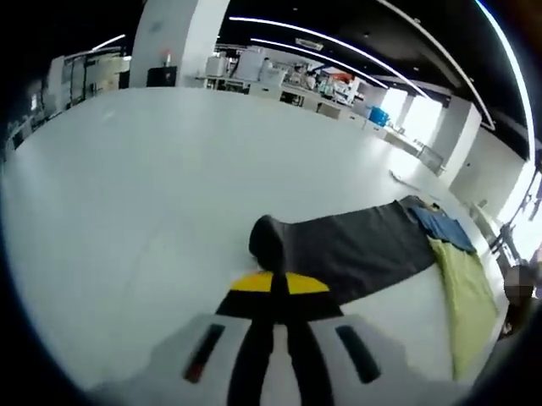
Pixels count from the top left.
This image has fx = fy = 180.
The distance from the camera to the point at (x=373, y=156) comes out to 52.3 centimetres.
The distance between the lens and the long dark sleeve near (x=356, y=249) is 18.5 centimetres.
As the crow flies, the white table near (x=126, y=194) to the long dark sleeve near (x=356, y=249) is 27.8 centimetres.
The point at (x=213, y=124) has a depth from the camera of 36.9 centimetres.
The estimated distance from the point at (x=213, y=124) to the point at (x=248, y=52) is 205.0 centimetres.
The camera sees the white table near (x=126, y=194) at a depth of 15.4 centimetres.
